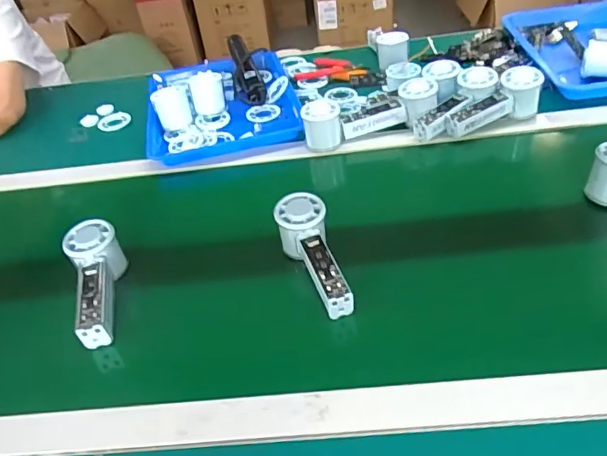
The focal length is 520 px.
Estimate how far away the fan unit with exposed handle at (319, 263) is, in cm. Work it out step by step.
Edges: (293, 192), (333, 320)
Real span across the line of sight ≈ 14.8 cm
Span in the image = √((333 - 293)² + (320 - 192)²) = 134 px
Depth = focal length · real span / span in the image = 520 · 14.8 / 134 = 57.4 cm
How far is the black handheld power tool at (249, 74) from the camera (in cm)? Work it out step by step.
Edges: (240, 35), (251, 105)
Real span across the line of sight ≈ 13.3 cm
Span in the image = √((251 - 240)² + (105 - 35)²) = 71 px
Depth = focal length · real span / span in the image = 520 · 13.3 / 71 = 97.4 cm
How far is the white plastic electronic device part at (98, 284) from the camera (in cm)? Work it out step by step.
Edges: (89, 219), (107, 346)
Real span across the line of sight ≈ 14.5 cm
Span in the image = √((107 - 89)² + (346 - 219)²) = 128 px
Depth = focal length · real span / span in the image = 520 · 14.5 / 128 = 58.9 cm
